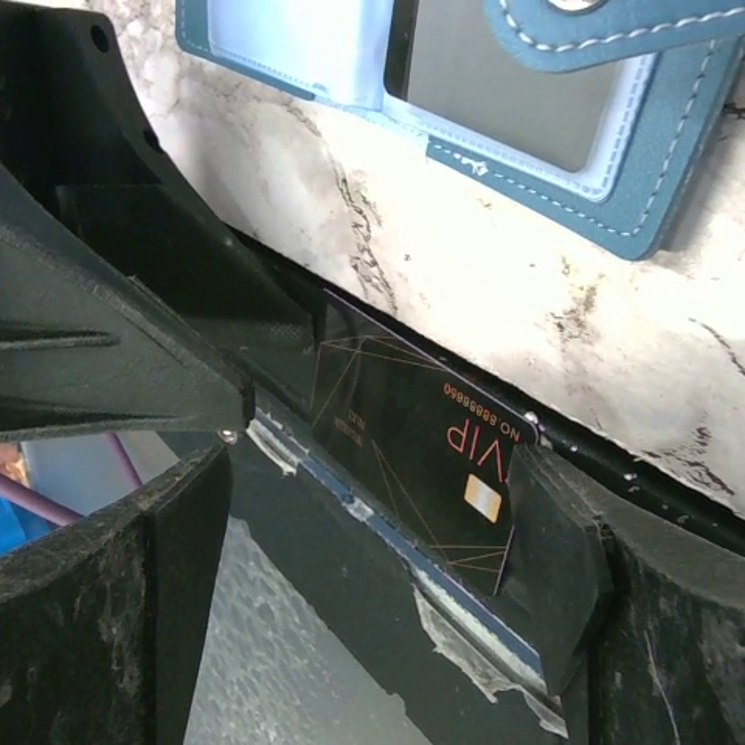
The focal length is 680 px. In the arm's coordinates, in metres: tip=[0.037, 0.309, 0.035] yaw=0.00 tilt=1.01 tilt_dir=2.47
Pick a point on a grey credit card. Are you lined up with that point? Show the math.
Grey credit card: at (533, 109)
Going straight down, the gripper lands at: (462, 429)
Offset right in the image: about 0.027 m
Offset up in the image: about 0.072 m
Image right, in the arm's axes = (cos(yaw), sin(yaw)) = (cos(0.00), sin(0.00)) = (1.000, 0.000)
Image up, in the arm's axes = (-sin(yaw), cos(yaw)) = (0.000, 1.000)
Move = offset right * image right + offset up * image up = 0.027 * (1.000, 0.000) + 0.072 * (0.000, 1.000) = (0.027, 0.072) m
Target = tip + move = (0.037, 0.309) + (0.027, 0.072) = (0.064, 0.381) m
Length of the move = sqrt(0.027^2 + 0.072^2) = 0.077 m
Lined up (within 0.02 m)? 0.077 >= 0.02, so no
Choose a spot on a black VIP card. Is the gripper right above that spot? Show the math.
Black VIP card: at (424, 438)
Going straight down, the gripper lands at: (462, 429)
Offset right in the image: about -0.014 m
Offset up in the image: about -0.007 m
Image right, in the arm's axes = (cos(yaw), sin(yaw)) = (cos(0.00), sin(0.00)) = (1.000, 0.000)
Image up, in the arm's axes = (-sin(yaw), cos(yaw)) = (0.000, 1.000)
Move = offset right * image right + offset up * image up = -0.014 * (1.000, 0.000) + (-0.007) * (0.000, 1.000) = (-0.014, -0.007) m
Target = tip + move = (0.037, 0.309) + (-0.014, -0.007) = (0.023, 0.302) m
Length of the move = sqrt((-0.014)^2 + (-0.007)^2) = 0.016 m
Lined up (within 0.02 m)? 0.016 < 0.02, so yes
